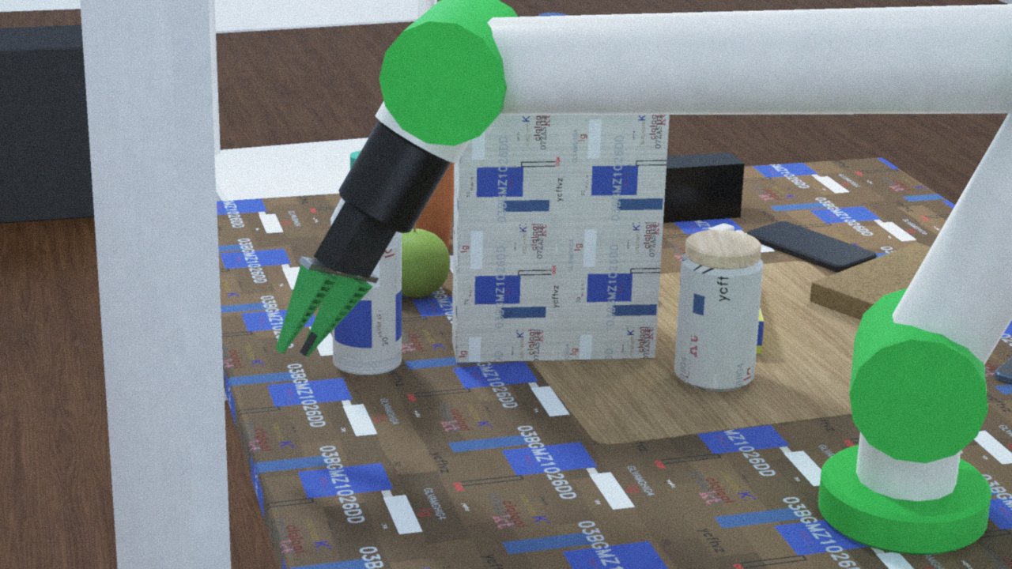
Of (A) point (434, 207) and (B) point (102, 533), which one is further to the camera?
(B) point (102, 533)

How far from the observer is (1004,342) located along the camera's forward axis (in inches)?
71.53

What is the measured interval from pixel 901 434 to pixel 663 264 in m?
0.646

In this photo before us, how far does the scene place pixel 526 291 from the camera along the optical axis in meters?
1.716

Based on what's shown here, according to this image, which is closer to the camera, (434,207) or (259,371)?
(259,371)

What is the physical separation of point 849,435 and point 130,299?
64.9cm

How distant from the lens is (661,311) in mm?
1870

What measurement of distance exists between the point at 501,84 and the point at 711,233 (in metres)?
0.339

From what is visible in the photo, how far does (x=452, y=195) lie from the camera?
2002mm

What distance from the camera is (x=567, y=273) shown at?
171.3 centimetres

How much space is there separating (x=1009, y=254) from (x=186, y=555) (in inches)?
25.55

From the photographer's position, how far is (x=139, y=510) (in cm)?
163.4

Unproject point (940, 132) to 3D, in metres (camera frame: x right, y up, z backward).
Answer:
(1.190, 0.417, -4.879)

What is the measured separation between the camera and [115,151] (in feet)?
5.099

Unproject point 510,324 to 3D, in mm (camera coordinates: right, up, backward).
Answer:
(4, -39, -1727)

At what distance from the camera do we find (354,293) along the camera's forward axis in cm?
154.3

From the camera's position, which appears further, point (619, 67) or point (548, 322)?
point (548, 322)
